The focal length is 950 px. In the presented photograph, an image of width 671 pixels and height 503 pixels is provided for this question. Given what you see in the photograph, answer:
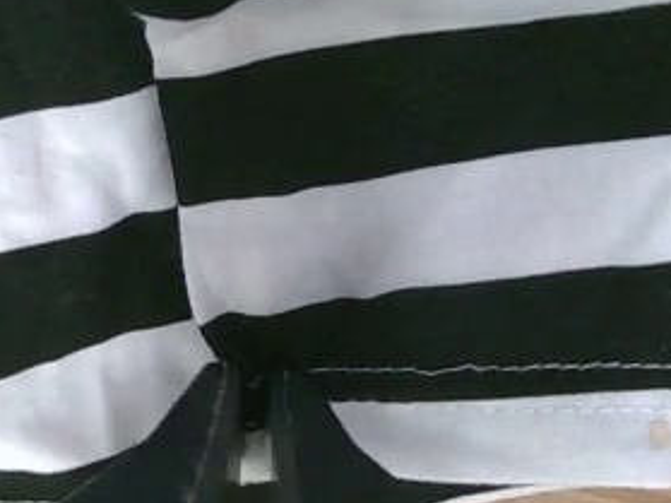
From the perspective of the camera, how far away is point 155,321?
0.470 ft

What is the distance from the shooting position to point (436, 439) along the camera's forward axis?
14.9 cm

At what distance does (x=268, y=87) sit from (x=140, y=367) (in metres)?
0.048

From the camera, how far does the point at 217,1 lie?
123 millimetres

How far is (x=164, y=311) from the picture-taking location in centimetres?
14.3

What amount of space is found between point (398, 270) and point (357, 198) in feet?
0.041

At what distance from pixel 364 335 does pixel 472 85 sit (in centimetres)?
4.0

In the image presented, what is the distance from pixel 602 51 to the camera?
123mm

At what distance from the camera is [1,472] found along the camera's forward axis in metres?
0.152

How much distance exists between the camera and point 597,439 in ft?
0.483

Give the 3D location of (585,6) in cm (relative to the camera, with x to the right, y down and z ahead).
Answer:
(3.1, -3.1, 12.1)

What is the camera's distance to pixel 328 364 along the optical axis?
0.473ft

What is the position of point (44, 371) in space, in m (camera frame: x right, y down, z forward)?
(-0.046, 0.019, 0.144)

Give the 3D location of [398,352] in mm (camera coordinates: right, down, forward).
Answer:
(9, 15, 143)

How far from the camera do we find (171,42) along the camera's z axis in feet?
0.414

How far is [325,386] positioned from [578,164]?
0.163ft

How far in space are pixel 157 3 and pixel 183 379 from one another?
0.057 m

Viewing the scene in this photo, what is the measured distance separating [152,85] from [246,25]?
0.052ft
